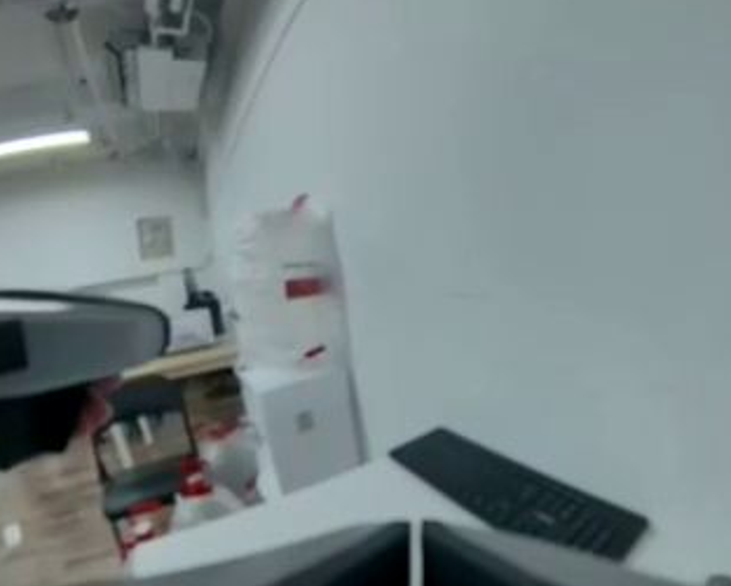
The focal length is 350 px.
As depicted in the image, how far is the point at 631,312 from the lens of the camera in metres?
0.345

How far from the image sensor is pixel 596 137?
1.200 feet

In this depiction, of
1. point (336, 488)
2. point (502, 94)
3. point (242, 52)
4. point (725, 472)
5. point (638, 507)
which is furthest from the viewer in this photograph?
point (242, 52)

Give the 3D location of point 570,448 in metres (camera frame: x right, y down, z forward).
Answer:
(0.297, 0.224, 0.426)

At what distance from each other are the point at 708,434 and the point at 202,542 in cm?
69.5

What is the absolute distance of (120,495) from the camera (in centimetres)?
116.1

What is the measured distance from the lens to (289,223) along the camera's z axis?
1045 mm

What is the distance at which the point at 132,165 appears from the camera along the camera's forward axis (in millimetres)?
4264

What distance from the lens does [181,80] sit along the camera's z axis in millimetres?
2578

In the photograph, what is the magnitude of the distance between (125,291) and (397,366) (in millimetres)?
4750

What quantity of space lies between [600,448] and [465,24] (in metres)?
0.710

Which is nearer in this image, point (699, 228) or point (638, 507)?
point (699, 228)

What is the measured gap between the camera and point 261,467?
1124 mm

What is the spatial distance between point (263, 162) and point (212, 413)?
2.559 m

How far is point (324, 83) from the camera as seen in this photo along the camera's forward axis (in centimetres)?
103.9

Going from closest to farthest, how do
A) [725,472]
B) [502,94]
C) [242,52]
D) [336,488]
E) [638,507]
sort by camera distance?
[725,472]
[638,507]
[502,94]
[336,488]
[242,52]

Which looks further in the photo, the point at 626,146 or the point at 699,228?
the point at 626,146

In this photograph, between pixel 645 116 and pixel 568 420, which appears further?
pixel 568 420

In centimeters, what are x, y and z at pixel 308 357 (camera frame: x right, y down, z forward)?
(-17.9, 19.4, 107.2)

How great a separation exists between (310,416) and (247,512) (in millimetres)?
504

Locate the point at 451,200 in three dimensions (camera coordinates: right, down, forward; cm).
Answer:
(14.9, -16.8, 61.4)

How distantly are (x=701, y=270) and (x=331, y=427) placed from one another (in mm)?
1010

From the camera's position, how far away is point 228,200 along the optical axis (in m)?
2.925
